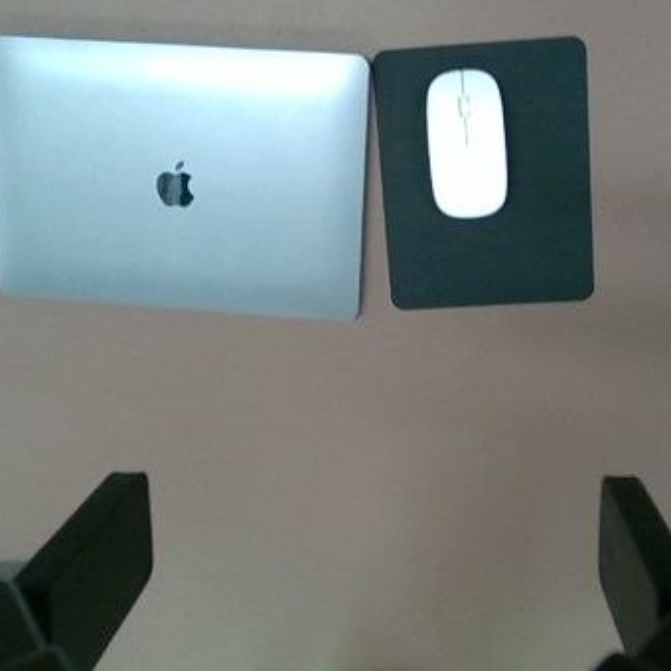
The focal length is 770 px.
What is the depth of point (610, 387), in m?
0.632
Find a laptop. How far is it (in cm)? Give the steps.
Location: (168, 176)
Edge pixels: (165, 304), (179, 46)
Size in the image = sqrt((179 - 165)^2 + (304 - 46)^2) = 258 px
Physical size ≈ 20.8 cm
Distance = focal length * physical size / size in the image = 770 * 20.8 / 258 = 62.1 cm
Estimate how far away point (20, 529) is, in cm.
67.9
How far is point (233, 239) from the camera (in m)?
0.615
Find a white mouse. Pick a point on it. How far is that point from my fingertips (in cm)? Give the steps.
Where the fingertips would meet: pixel (374, 514), depth ≈ 16.4 cm
White mouse: pixel (462, 99), depth ≈ 57.8 cm
Forward = object depth - fingertip depth = 57.8 - 16.4 = 41.4 cm
Right of the fingertips ≈ 4.1 cm
Down from the fingertips ≈ -15.7 cm
Straight-line distance = sqrt(forward^2 + right^2 + down^2) = sqrt(41.4^2 + 4.1^2 + (-15.7)^2) = 44.5 cm
